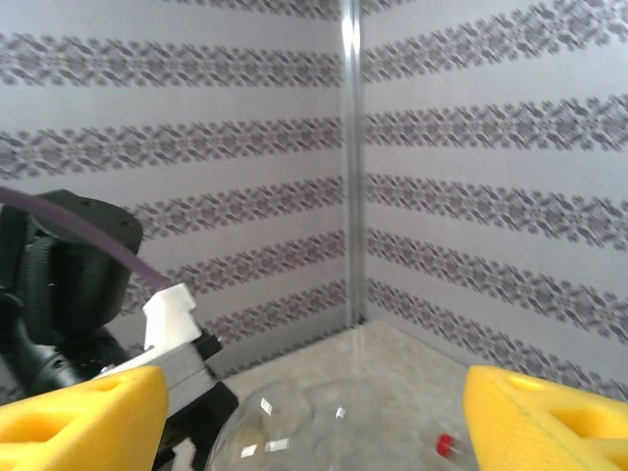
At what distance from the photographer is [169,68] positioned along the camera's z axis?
0.668 meters

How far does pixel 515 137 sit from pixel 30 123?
75.5 cm

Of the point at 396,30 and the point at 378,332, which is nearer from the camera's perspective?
the point at 396,30

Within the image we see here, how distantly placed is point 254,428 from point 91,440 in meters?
0.181

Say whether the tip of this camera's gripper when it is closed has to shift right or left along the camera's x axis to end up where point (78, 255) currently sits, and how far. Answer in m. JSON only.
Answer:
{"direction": "left", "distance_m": 0.122}

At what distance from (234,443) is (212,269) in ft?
2.002

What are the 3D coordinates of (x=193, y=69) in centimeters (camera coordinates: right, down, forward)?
(-21.7, -30.7, 69.1)

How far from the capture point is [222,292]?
0.819 meters

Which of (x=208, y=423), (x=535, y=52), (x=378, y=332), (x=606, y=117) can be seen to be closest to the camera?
(x=208, y=423)

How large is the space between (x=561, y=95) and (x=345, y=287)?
63.6 cm

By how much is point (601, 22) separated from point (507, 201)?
0.887ft

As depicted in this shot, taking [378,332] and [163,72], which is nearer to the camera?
[163,72]

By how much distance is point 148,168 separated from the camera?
2.249 feet

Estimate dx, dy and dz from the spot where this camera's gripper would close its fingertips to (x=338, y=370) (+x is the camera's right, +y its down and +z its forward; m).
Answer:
(0.049, 0.235, 0.705)

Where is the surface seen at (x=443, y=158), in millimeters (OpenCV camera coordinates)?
(247, -156, 739)

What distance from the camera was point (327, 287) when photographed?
0.982 metres

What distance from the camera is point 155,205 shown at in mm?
706

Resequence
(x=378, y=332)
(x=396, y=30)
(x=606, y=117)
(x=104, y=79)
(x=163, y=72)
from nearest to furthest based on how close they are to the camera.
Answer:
(x=606, y=117), (x=104, y=79), (x=163, y=72), (x=396, y=30), (x=378, y=332)

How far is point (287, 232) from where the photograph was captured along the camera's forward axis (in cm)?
87.8

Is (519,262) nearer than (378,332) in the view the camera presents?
Yes

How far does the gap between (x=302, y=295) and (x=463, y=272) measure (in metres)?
0.380

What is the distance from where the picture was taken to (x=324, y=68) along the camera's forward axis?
837 millimetres

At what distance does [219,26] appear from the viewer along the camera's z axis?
27.48 inches

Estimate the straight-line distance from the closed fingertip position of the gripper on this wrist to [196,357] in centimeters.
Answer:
9.5

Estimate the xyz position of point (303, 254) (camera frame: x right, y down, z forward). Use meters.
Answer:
(-0.025, 0.035, 0.917)

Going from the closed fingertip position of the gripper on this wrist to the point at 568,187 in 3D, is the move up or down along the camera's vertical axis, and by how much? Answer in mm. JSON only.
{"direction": "up", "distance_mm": 112}

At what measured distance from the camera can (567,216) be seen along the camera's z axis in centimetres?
57.7
